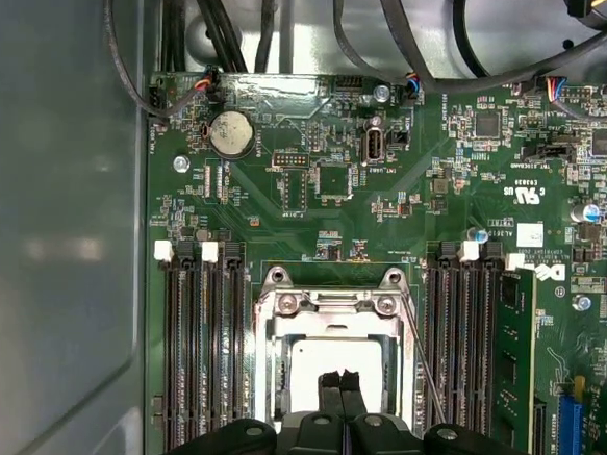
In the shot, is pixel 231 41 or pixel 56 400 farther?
pixel 231 41

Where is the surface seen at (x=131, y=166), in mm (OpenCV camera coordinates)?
(-77, -28, 184)

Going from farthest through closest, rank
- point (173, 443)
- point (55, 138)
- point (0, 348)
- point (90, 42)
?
point (173, 443), point (90, 42), point (55, 138), point (0, 348)

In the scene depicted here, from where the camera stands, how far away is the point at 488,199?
0.656 ft

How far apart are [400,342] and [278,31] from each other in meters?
0.167

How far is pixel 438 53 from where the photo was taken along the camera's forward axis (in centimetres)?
21.3

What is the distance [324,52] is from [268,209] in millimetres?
87

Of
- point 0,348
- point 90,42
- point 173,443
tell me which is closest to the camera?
point 0,348

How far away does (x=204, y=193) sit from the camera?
0.641ft

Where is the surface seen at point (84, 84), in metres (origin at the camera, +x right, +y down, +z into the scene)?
(-0.075, -0.049, 0.140)

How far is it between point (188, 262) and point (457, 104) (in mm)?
147

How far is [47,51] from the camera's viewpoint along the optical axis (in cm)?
11.7

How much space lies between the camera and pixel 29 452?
0.111 meters

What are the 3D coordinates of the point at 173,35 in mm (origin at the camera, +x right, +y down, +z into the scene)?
(-66, -98, 209)

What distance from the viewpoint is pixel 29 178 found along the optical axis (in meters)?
0.110

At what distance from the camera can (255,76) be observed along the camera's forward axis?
19.6 cm

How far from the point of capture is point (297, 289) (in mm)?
192

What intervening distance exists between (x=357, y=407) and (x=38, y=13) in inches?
5.75

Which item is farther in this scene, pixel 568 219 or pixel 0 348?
pixel 568 219

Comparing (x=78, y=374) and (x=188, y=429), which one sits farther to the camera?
(x=188, y=429)

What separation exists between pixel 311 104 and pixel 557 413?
193mm

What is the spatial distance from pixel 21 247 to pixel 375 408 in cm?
15.7

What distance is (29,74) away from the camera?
0.109 m
